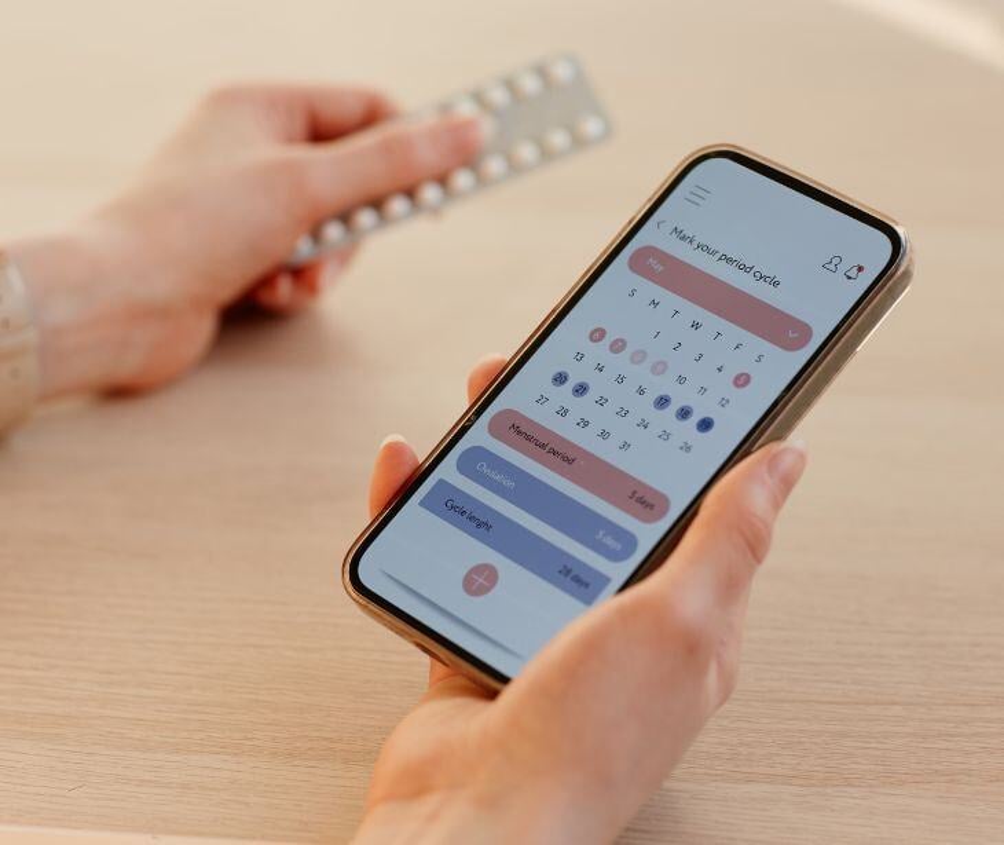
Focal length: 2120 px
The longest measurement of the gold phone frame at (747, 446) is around 155 mm.
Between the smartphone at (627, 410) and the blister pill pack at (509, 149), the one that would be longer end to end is the smartphone.
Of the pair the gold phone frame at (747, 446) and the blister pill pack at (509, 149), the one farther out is the blister pill pack.
